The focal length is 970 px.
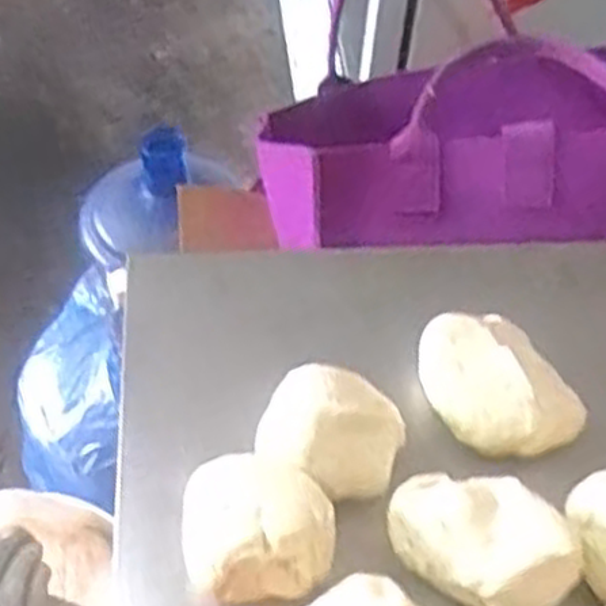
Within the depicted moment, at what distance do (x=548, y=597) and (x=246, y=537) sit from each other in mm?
146

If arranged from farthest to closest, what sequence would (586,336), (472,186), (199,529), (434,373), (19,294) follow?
(19,294) → (472,186) → (586,336) → (434,373) → (199,529)

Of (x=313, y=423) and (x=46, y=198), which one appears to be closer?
(x=313, y=423)

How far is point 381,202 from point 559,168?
0.12 metres

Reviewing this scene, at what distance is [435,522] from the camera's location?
18.75 inches

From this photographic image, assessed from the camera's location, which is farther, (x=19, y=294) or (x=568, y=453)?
(x=19, y=294)

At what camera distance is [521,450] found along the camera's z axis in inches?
20.84

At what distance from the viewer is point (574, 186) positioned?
70.8 cm

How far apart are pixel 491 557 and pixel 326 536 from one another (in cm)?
7.7

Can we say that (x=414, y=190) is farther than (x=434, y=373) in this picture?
Yes

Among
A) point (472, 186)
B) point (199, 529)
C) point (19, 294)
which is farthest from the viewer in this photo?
point (19, 294)

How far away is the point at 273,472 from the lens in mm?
478

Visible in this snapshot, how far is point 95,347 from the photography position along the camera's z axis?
1044mm

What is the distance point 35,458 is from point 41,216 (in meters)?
0.77

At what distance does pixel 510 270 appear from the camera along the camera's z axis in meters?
0.61

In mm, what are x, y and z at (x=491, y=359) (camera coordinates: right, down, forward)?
(100, 31, 529)

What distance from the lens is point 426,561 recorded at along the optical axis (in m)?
0.47

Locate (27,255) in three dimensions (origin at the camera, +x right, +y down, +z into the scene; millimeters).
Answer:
(-497, -86, 1727)

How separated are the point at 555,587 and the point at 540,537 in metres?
0.03

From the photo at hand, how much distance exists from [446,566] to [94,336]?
26.24 inches

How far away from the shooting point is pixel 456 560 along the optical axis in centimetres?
46.8

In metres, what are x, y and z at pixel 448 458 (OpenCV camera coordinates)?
(0.080, 0.087, 0.549)

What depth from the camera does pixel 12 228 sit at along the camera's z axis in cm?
174.2
